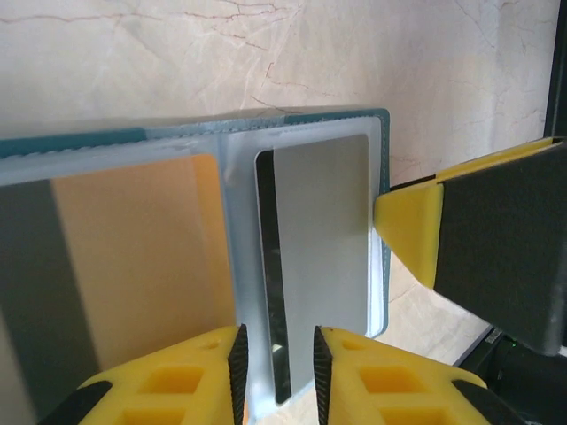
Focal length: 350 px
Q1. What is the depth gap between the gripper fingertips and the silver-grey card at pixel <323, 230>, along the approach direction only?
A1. ~5 cm.

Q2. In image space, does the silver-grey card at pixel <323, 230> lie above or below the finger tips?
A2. Above.

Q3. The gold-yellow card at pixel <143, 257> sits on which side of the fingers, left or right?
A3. Left.

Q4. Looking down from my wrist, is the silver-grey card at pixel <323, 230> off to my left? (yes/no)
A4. No.

